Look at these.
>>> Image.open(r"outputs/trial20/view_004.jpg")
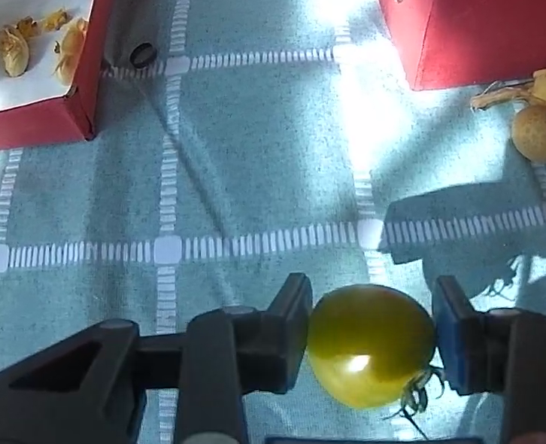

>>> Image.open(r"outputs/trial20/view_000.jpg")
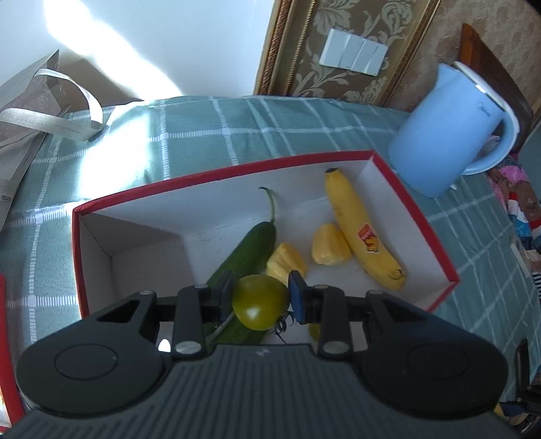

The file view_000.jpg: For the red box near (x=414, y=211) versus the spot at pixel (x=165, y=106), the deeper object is the spot at pixel (x=165, y=106).
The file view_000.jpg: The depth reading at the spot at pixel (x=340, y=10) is 36 centimetres.
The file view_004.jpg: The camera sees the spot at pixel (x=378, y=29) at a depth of 29 centimetres.
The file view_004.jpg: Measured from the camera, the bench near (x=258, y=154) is 26 centimetres away.
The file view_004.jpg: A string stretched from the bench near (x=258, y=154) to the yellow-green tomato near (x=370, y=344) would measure 15 centimetres.
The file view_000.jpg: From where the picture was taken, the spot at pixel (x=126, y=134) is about 32 centimetres away.
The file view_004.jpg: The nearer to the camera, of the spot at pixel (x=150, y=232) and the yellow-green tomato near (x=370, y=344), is the yellow-green tomato near (x=370, y=344).
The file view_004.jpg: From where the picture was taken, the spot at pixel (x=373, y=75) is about 28 centimetres away.
